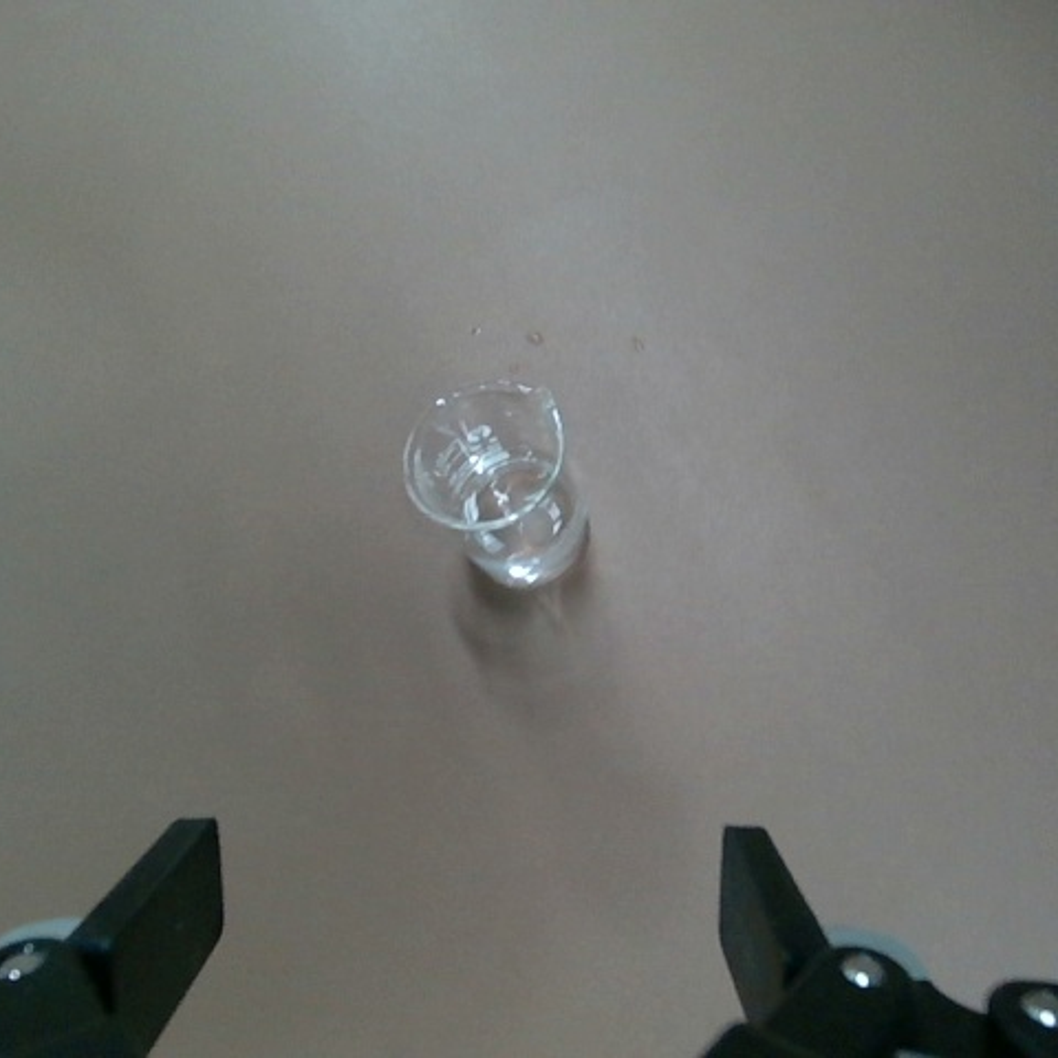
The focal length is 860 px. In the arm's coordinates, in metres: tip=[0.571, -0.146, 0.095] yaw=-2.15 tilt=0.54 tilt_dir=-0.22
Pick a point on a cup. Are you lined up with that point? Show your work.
Cup: at (512, 523)
Going straight down, the gripper lands at: (565, 854)
Offset right in the picture: about -0.012 m
Offset up in the picture: about 0.103 m
Picture right, in the arm's axes = (cos(yaw), sin(yaw)) = (cos(-2.15), sin(-2.15)) = (-0.547, -0.837)
Picture up, in the arm's axes = (-sin(yaw), cos(yaw)) = (0.837, -0.547)
Move = offset right * picture right + offset up * picture up = -0.012 * (-0.547, -0.837) + 0.103 * (0.837, -0.547) = (0.093, -0.046) m
Goal = tip + move = (0.571, -0.146) + (0.093, -0.046) = (0.664, -0.192) m
Length of the move = sqrt(0.093^2 + (-0.046)^2) = 0.104 m
Lined up (within 0.02 m)? 0.104 >= 0.02, so no
